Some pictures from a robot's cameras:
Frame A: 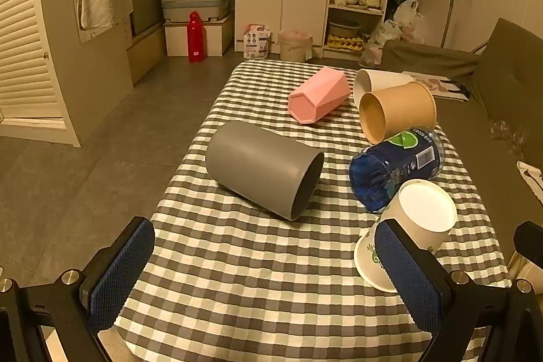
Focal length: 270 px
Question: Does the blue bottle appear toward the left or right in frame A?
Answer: right

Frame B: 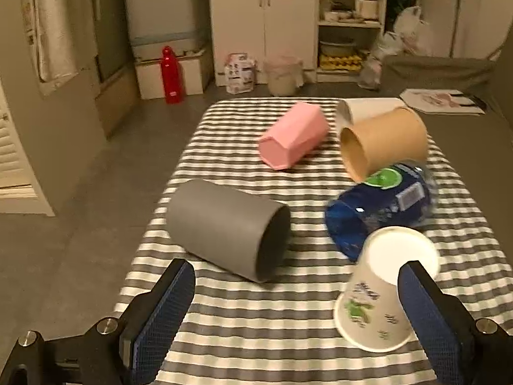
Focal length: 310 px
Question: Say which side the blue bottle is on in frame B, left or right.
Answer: right

